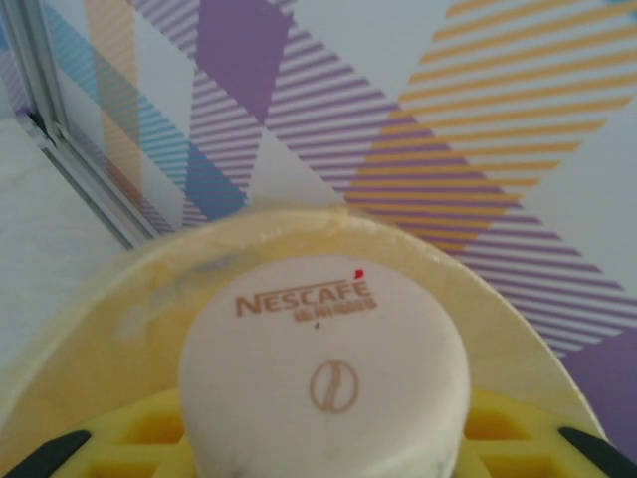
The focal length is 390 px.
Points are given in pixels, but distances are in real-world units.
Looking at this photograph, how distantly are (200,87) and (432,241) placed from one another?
0.784ft

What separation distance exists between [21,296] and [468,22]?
48.4cm

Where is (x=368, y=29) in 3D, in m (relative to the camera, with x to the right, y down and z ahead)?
(0.030, -0.117, 0.216)

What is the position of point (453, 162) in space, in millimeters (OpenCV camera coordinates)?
(80, -44, 223)

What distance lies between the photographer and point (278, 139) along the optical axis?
311 millimetres

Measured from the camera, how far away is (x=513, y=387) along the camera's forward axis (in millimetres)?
230

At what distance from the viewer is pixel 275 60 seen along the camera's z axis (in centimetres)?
27.2

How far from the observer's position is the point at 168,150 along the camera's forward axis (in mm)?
440

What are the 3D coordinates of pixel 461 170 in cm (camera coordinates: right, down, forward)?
(8.4, -4.0, 22.2)

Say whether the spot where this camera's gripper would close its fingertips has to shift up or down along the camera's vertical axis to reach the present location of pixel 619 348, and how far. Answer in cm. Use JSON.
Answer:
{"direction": "down", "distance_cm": 2.4}

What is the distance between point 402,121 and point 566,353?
0.171m

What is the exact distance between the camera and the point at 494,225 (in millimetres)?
225

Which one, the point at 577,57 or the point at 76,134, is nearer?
the point at 577,57

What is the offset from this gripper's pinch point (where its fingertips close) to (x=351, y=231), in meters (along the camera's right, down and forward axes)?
(0.020, -0.040, 0.127)

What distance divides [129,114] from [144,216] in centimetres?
14.7

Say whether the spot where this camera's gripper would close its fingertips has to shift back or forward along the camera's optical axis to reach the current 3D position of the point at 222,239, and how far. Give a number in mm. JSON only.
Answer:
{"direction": "forward", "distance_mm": 104}

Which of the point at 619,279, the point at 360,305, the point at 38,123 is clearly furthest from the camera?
the point at 38,123

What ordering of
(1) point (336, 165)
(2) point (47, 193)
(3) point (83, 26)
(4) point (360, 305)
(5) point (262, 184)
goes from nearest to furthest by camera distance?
(4) point (360, 305) → (1) point (336, 165) → (5) point (262, 184) → (3) point (83, 26) → (2) point (47, 193)

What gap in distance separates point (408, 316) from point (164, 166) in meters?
0.457

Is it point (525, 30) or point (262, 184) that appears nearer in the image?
point (525, 30)

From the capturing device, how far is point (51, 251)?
45.5cm

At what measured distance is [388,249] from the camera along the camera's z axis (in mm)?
228

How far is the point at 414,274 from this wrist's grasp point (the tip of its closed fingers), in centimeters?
15.7

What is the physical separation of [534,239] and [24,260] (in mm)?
505

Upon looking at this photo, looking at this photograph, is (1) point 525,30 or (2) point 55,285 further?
(2) point 55,285

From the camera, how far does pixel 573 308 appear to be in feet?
0.714

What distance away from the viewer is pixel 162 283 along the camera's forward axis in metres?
0.190
